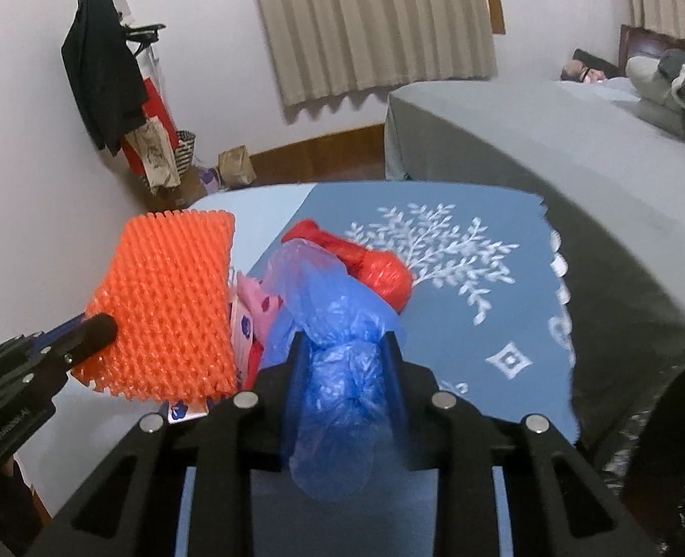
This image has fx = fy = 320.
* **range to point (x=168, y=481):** 5 cm
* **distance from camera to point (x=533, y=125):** 69 cm
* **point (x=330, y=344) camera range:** 12 cm
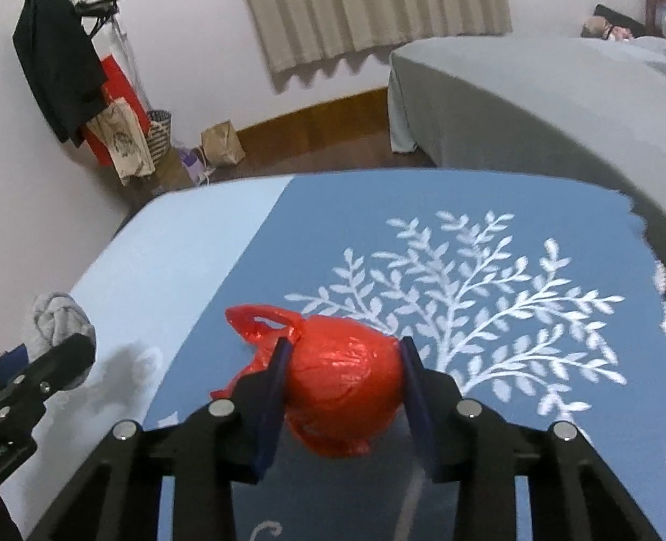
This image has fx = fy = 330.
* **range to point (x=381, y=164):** 142 cm
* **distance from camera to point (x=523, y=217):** 21 cm
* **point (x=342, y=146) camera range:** 170 cm
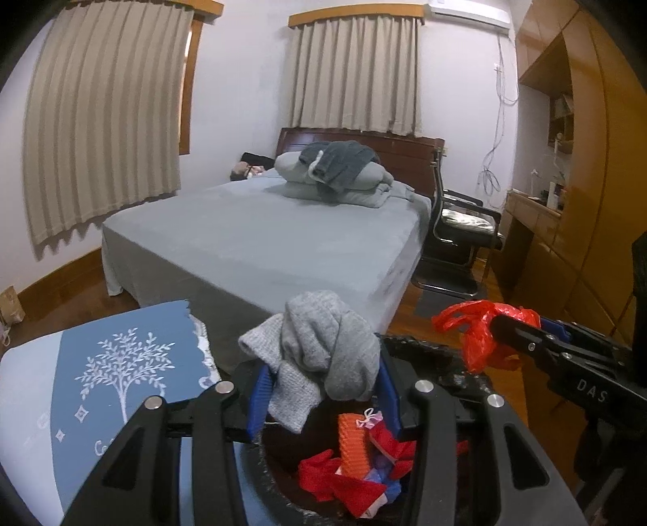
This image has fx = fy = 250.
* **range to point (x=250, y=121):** 258 cm
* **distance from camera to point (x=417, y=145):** 194 cm
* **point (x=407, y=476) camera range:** 28 cm
